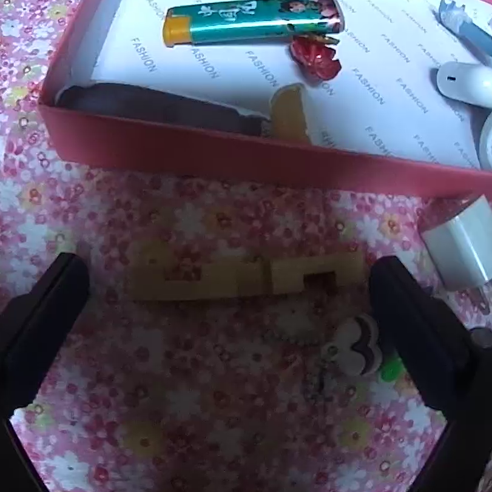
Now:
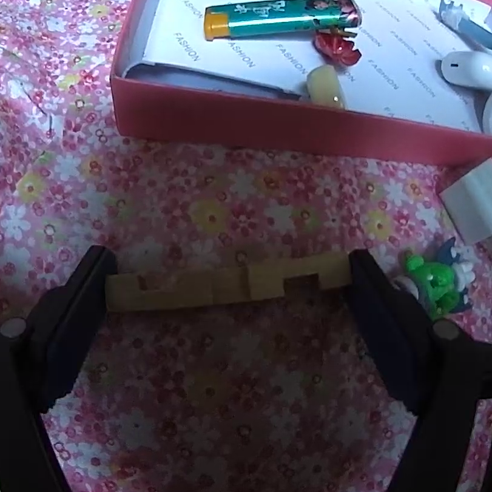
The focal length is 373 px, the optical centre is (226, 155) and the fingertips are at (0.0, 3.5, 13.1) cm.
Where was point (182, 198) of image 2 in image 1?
[121, 236]
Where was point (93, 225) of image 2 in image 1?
[31, 261]
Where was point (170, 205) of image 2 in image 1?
[108, 244]
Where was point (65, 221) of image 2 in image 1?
[2, 256]
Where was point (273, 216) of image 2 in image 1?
[221, 261]
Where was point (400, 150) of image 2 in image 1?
[378, 185]
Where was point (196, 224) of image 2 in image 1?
[135, 267]
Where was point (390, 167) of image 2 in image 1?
[367, 200]
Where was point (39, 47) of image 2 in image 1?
out of view
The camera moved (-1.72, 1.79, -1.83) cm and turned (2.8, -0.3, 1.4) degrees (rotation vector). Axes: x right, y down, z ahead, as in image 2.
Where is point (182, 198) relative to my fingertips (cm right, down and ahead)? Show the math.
In image 1: (121, 236)
Lens distortion: small
Corrected for the turn = (121, 236) rotated by (-2.8, 0.3, -1.4) degrees = (124, 258)
Disparity in y = 258 - 198 = 60 px
Pixels from centre = 258 - 155 = 103 px
Depth = (focal length · move down - pixels from centre · move ahead) / disparity = (373 · 1.79 - 103 · (-1.83)) / 60 = (667.67 - (-188.49)) / 60 = 856.16 / 60 = 14.3 cm
Right of the camera = (x - centre x) · depth / focal length = (182 - 226) · 14.3 / 373 = -1.7 cm
Down from the camera = (y - centre y) · depth / focal length = (198 - 155) · 14.3 / 373 = 1.6 cm
From the fingertips = (right, down, depth) - fingertips = (-1.7, 1.6, 14.3) - (0.0, 3.5, 13.1) = (-1.7, -1.9, 1.2) cm
Is that point where the fingertips would close? no
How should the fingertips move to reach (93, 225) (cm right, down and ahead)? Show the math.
In image 1: (31, 261)
Lens distortion: too large to triangulate
Estimated depth ≈ 12.8 cm
Right of the camera ≈ -4.8 cm
Down from the camera ≈ 2.6 cm
From the fingertips = (right, down, depth) - fingertips = (-4.8, 2.6, 12.8) - (0.0, 3.5, 13.1) = (-4.8, -0.9, -0.3) cm
Is that point where the fingertips would close? maybe
